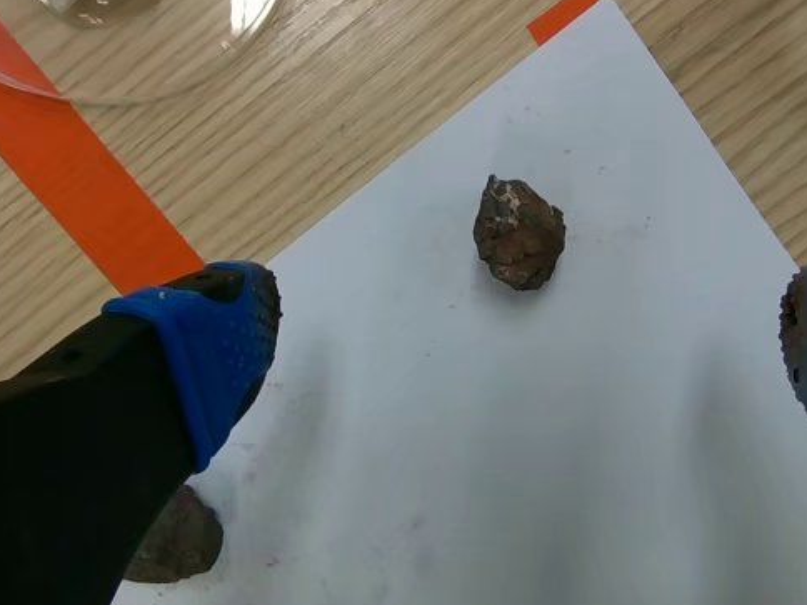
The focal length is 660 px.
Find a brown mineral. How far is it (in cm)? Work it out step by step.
Position in the image: (519, 232)
Edges: (496, 277), (535, 192)
Apparent size = sqrt((535 - 496)^2 + (277 - 192)^2) = 94 px
Actual size: about 2.1 cm
Depth = focal length * actual size / apparent size = 660 * 2.1 / 94 = 14.7 cm
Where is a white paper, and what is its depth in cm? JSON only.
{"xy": [604, 467], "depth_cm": 17.0}
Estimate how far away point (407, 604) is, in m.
0.168
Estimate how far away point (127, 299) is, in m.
0.082
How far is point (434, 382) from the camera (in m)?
0.163
